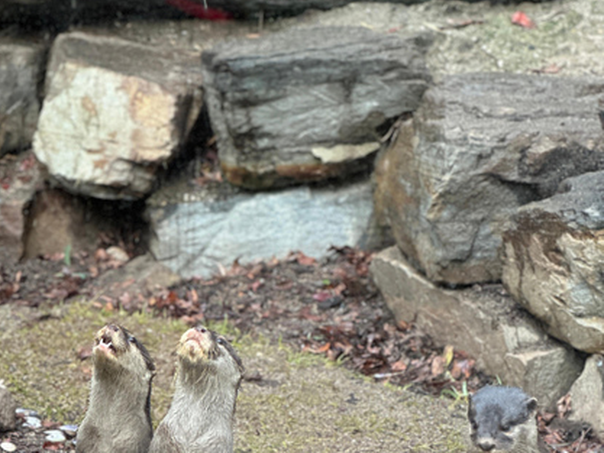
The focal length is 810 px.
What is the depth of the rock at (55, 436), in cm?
433.0
